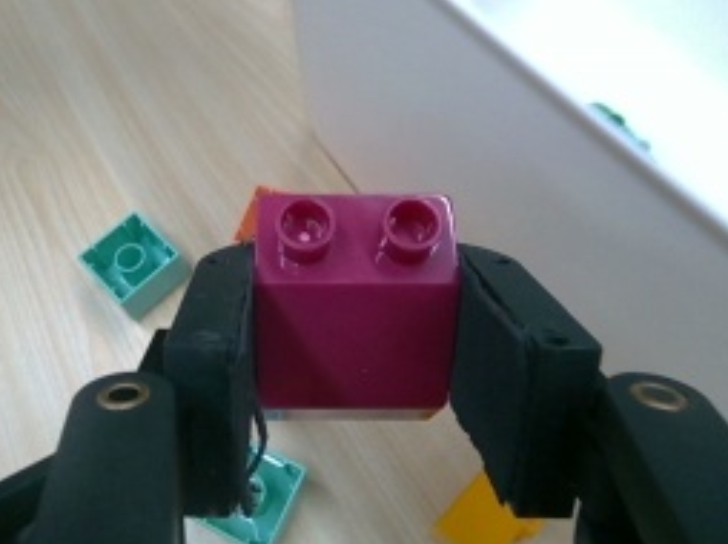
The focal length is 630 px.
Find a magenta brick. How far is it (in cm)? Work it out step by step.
Position in the image: (353, 282)
Edges: (356, 196), (356, 407)
Apparent span = 407 − 196 = 211 px
True span ≈ 3.3 cm
Distance = focal length × true span / apparent span = 630 × 3.3 / 211 = 9.9 cm
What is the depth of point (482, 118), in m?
0.15
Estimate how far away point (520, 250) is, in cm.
17.6
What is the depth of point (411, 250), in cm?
9.0
